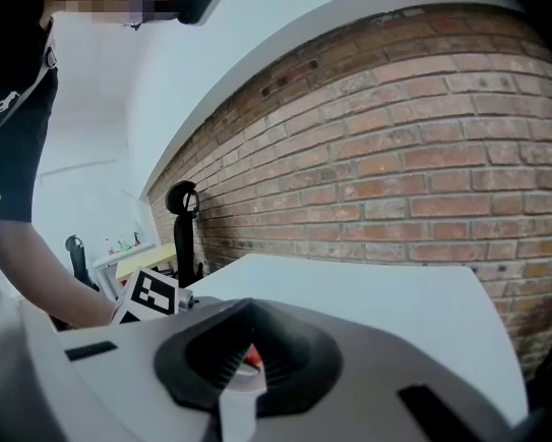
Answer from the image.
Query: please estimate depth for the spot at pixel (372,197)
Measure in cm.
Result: It's roughly 37.1 centimeters from the lens.
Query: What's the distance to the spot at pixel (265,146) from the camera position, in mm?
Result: It's roughly 513 millimeters from the lens.
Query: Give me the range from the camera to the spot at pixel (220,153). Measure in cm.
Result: 65.3 centimeters, roughly.
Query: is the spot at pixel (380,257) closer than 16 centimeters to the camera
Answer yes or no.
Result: No
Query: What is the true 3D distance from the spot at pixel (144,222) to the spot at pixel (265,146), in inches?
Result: That's roughly 84.5 inches.
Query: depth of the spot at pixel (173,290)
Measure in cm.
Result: About 15.6 centimeters.
